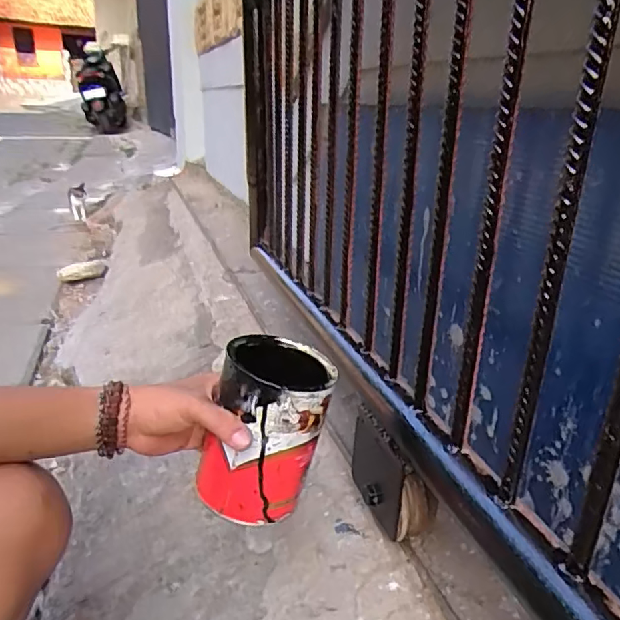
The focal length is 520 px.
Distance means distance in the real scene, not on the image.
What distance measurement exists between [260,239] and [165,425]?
616 mm

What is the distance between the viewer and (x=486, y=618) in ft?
1.462

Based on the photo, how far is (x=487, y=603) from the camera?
459mm

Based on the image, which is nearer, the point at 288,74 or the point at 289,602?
the point at 289,602

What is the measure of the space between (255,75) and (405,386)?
76.1 centimetres

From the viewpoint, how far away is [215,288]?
48.89 inches

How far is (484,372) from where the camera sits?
55.2 cm

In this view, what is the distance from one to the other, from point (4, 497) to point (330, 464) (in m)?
0.362

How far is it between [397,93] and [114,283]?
4.560ft

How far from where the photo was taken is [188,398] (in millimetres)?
435

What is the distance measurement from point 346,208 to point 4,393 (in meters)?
0.369

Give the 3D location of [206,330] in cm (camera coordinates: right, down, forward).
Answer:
(-20.4, 4.1, 103.4)

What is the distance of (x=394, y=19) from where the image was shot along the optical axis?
460 mm

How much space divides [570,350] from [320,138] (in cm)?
39.4

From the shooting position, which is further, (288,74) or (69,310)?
(69,310)

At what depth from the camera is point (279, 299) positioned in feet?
3.799

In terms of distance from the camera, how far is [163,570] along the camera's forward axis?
58.8 cm

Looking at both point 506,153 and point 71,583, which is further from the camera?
point 71,583

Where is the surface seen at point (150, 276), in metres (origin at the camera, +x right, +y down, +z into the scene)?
(-0.464, -0.097, 1.526)

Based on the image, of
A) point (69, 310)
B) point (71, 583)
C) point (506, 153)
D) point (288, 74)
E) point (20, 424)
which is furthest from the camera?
point (69, 310)

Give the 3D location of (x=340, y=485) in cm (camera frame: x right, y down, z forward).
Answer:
(3.4, 20.1, 60.0)

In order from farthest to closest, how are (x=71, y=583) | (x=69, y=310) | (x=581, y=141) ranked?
(x=69, y=310) > (x=71, y=583) > (x=581, y=141)

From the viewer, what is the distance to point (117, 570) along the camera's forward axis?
60.9 centimetres
